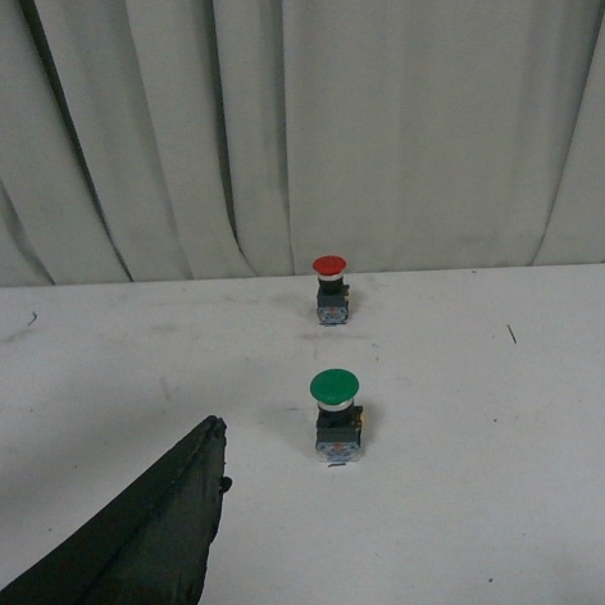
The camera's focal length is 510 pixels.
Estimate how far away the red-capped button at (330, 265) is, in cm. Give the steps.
True size ≈ 3.6 cm
Endpoints: (313, 265), (345, 265)
Size in the image = 345 - 313 = 32 px
Distance = focal length × true size / size in the image = 510 × 3.6 / 32 = 57.4 cm
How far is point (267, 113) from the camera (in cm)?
56.9
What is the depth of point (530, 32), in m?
0.53
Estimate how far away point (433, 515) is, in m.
0.38
